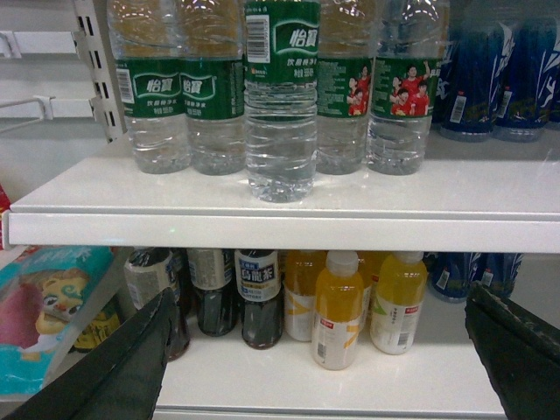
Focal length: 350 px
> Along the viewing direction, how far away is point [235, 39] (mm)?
Close to 324 mm.
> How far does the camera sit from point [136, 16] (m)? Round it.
I'd say 0.31 m.
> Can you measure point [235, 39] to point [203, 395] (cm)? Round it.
Roughly 44 cm in a straight line.
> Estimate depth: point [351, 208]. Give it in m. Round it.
The depth is 0.31 m.
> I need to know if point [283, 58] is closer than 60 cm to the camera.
Yep
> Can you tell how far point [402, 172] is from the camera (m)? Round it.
0.38 m or so.
